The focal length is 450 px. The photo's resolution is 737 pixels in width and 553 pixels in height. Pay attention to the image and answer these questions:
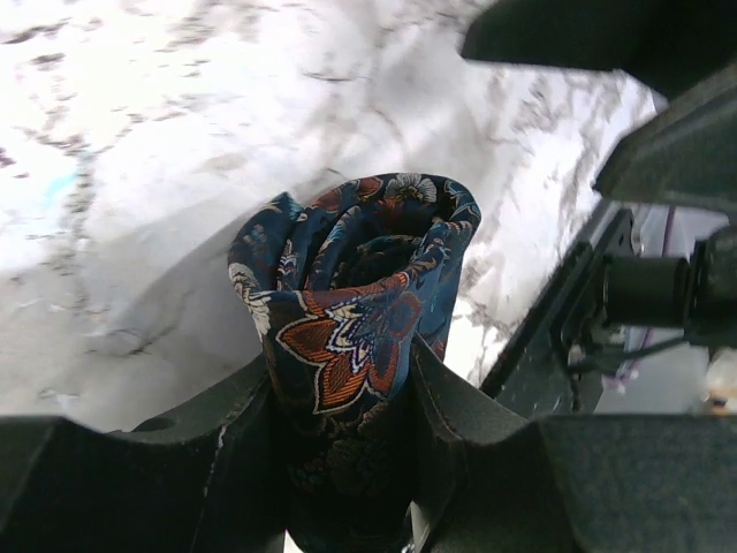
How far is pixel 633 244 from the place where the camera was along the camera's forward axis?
458 mm

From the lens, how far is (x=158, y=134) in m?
0.143

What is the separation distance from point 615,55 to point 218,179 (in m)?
0.157

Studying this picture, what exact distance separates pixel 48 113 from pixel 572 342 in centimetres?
35.0

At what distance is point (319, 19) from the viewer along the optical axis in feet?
0.610

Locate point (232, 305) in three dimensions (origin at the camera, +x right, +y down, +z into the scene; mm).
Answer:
(-50, 9, 162)

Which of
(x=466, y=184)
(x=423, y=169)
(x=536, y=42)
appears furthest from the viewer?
(x=466, y=184)

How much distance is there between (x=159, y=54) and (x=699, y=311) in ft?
1.209

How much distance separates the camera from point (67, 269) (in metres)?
0.126

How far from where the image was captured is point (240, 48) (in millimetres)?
161

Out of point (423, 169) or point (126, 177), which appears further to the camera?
point (423, 169)

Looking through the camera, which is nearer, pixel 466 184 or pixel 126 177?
pixel 126 177

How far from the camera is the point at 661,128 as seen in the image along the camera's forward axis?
0.306ft

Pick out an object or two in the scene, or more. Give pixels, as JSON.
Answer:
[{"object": "ties", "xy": [351, 294]}]

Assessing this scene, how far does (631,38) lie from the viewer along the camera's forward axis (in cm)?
17.0

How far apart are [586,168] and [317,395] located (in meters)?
0.376

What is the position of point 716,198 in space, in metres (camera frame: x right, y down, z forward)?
(0.083, -0.020, 0.107)

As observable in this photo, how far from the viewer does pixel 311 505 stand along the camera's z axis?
11.0 cm
